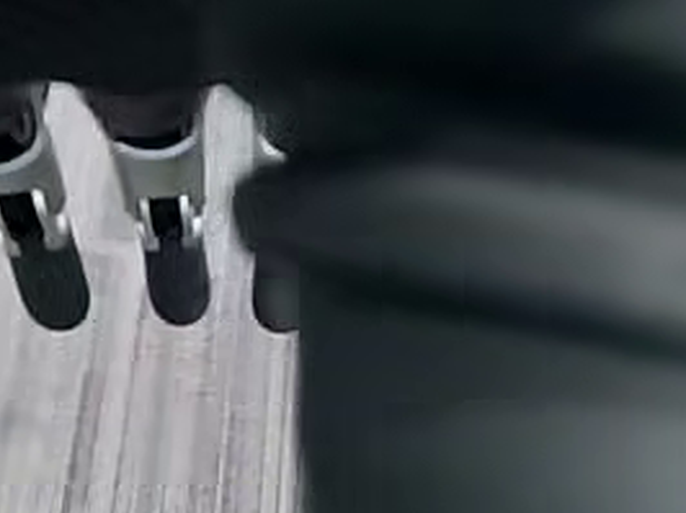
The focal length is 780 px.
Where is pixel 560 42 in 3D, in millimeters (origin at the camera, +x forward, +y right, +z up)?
(59, 14, 14)

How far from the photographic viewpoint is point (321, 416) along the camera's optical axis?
7.3cm

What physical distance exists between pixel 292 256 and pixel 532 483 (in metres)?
0.027

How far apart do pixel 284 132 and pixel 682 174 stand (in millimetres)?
32

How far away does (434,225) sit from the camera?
2.44 inches

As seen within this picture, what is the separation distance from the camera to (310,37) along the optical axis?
0.213 feet

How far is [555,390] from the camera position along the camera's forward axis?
61 millimetres

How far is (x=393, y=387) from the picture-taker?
0.068m

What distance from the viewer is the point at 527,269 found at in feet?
0.197

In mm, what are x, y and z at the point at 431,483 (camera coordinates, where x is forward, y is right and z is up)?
(67, 8, -20)

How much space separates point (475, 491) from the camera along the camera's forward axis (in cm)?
6.4

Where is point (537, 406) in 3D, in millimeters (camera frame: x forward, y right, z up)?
(61, 15, -12)

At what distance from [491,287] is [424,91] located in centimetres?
1.6

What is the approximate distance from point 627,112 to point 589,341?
0.053 feet

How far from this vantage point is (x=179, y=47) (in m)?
0.083

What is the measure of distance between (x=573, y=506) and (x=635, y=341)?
0.013 meters

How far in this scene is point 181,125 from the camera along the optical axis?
0.468 feet

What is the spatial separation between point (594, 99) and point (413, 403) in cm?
2.7
